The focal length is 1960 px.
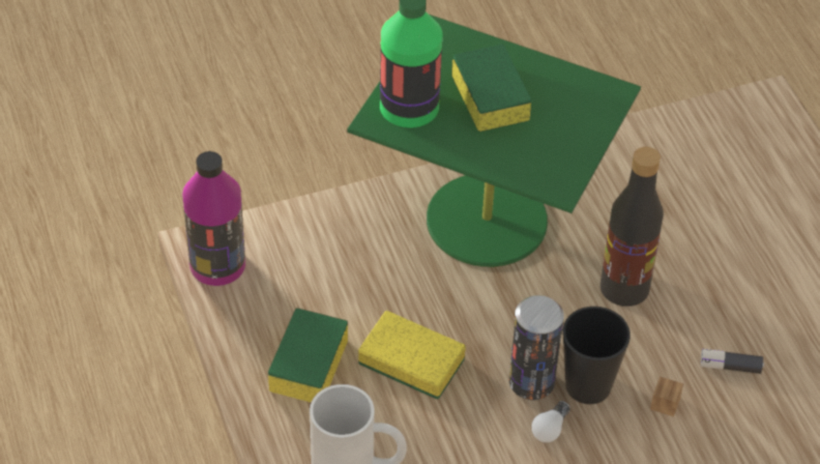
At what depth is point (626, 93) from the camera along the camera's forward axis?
227.6 cm

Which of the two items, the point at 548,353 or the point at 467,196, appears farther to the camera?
the point at 467,196

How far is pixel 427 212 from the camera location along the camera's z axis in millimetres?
2408

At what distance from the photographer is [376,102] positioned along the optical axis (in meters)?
2.257

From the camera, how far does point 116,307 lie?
10.335 ft

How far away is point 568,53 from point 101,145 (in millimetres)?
854

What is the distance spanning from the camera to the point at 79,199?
3.298m

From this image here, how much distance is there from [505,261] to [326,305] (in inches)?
8.80

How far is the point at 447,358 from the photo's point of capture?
224.0cm

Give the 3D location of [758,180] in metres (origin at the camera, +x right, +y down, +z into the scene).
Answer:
(0.438, -0.065, 2.465)

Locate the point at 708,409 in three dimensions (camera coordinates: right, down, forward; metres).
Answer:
(0.340, 0.202, 2.235)

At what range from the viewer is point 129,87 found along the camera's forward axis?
136.63 inches

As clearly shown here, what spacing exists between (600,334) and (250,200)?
119.4 centimetres

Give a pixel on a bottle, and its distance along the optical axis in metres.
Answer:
(633, 234), 2.229 metres

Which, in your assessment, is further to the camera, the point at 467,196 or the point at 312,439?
the point at 467,196

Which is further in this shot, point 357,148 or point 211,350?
point 357,148

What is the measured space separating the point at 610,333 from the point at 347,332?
0.996 ft

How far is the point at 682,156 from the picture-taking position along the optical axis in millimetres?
2489
